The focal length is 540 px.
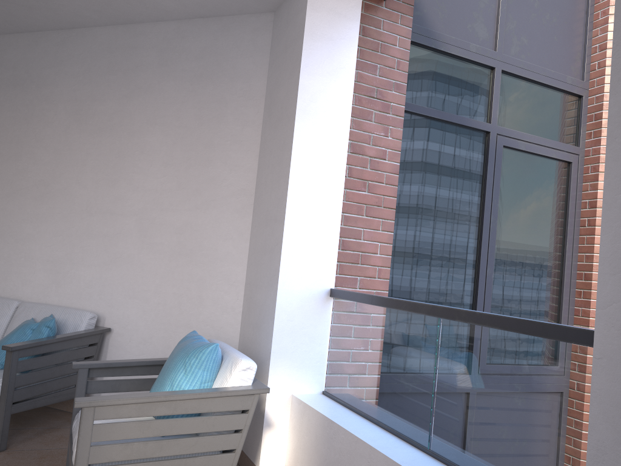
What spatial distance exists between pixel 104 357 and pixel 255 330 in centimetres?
132

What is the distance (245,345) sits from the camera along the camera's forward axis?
3354mm

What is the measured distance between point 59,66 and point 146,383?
2747 mm

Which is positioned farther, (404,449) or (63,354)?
(63,354)

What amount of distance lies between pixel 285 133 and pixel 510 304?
221cm

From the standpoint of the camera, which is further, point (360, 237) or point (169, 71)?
point (169, 71)

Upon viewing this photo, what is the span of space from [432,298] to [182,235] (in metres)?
1.80

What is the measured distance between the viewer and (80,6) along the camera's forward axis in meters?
3.85

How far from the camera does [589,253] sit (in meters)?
4.27

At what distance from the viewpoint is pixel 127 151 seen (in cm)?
394

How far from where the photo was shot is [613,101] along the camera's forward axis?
1228 millimetres

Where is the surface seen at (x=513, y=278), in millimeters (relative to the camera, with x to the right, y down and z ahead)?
(1553, 349, 4104)

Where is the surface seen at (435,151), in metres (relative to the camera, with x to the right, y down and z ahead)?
(0.89, -0.58, 3.82)

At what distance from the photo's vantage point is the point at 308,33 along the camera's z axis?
3.09 m

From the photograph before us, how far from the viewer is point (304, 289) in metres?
3.04

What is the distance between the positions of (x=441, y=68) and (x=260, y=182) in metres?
1.58

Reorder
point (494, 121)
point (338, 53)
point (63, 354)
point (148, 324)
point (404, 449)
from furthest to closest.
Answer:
point (494, 121), point (148, 324), point (63, 354), point (338, 53), point (404, 449)

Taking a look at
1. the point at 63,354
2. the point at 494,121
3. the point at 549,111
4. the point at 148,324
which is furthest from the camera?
the point at 549,111

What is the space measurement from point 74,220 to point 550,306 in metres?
3.74

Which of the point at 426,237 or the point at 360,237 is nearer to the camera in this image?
the point at 360,237

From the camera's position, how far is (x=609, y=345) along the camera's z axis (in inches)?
45.9

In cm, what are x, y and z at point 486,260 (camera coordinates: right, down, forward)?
(129, 20, 396)

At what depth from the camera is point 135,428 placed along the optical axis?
2186mm
